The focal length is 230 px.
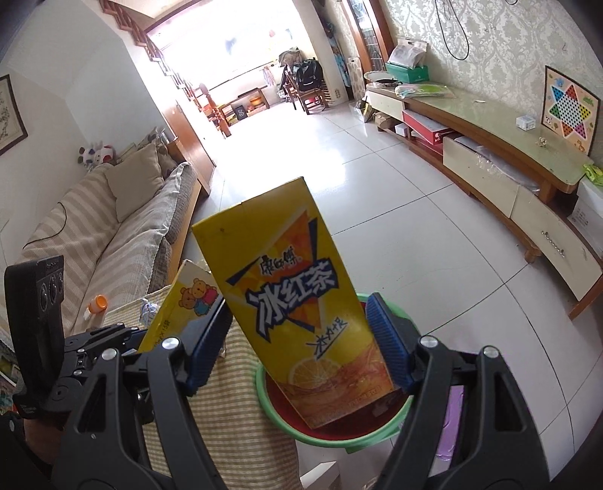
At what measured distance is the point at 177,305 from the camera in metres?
0.14

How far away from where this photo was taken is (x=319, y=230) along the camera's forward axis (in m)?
0.10

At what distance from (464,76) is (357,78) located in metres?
1.58

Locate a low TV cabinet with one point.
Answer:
(508, 166)

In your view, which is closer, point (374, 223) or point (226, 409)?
point (226, 409)

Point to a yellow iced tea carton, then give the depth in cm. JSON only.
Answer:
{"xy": [286, 301], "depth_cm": 9.8}

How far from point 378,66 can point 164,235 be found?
2146mm

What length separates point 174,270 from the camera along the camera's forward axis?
1058 mm

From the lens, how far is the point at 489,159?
660 mm

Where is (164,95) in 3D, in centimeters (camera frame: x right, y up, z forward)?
(-126.4, 131.3, 159.9)

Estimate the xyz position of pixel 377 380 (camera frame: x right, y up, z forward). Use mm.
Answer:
(42, -78, 104)

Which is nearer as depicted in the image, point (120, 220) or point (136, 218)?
point (136, 218)

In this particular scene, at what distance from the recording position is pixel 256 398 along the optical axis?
0.903 feet

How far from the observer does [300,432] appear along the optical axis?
227mm

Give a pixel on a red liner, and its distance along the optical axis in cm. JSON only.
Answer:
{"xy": [283, 411], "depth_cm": 26.8}

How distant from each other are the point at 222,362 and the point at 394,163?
1.38m

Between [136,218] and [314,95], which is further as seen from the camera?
[314,95]

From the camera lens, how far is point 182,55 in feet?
8.99

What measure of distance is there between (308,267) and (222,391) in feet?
1.03

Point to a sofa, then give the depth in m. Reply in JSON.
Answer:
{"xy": [112, 234], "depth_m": 1.200}

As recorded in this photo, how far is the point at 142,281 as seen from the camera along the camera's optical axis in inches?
30.15

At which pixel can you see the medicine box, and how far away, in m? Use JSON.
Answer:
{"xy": [185, 301], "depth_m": 0.140}
